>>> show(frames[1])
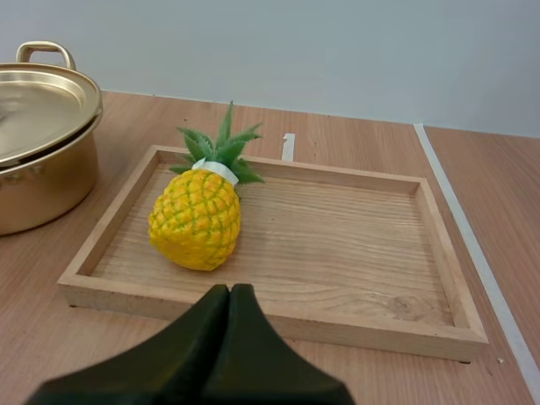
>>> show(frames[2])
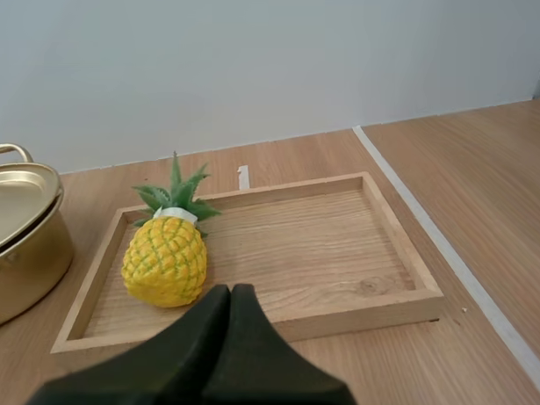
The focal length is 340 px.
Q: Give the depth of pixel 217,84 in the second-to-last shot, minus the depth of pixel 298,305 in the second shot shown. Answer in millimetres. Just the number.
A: 193
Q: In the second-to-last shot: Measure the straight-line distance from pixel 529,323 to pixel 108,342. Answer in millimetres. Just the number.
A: 282
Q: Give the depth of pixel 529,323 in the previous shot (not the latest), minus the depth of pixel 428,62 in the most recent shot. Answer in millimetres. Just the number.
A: -210
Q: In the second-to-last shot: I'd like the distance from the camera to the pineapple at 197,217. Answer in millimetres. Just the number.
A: 204
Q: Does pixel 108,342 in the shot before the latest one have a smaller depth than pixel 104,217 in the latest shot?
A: Yes
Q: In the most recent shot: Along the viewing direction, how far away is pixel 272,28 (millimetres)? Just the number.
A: 403
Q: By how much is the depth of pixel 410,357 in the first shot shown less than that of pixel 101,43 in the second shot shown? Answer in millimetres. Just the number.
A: 182
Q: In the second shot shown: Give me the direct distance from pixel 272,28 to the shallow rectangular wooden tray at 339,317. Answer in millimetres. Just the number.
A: 337
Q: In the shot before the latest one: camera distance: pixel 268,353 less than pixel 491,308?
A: Yes
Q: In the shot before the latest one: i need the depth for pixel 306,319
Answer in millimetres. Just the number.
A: 200
